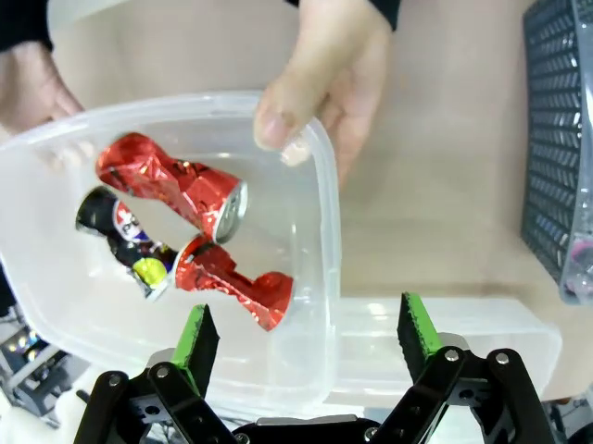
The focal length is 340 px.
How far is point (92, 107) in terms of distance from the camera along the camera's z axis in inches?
15.46

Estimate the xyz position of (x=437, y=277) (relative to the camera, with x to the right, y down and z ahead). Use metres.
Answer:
(0.168, 0.058, 0.375)

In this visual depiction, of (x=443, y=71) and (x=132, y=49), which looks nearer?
(x=443, y=71)

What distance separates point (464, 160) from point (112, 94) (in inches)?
17.53

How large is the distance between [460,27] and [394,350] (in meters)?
0.40

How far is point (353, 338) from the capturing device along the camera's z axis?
42.3cm

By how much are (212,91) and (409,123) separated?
0.22m

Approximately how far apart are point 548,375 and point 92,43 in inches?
28.26

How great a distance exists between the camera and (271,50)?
0.33 metres

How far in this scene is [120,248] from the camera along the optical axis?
0.850 ft

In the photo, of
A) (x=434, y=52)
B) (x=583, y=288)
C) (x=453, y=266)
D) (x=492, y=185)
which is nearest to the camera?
(x=583, y=288)

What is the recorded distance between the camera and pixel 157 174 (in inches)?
8.48

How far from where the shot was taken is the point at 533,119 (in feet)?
0.95

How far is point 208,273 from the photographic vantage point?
23.4cm

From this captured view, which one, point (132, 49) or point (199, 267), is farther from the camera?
point (132, 49)

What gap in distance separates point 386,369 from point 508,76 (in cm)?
40.2

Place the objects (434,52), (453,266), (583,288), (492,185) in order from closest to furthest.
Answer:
(583,288), (434,52), (492,185), (453,266)

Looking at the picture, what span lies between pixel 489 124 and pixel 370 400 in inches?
16.14

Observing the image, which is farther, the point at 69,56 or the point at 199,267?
the point at 69,56

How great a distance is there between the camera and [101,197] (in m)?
0.26

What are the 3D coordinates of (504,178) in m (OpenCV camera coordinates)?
(0.231, -0.057, 0.323)

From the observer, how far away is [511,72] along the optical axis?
28.4cm

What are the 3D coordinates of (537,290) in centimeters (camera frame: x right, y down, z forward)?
(31.2, 8.0, 35.2)
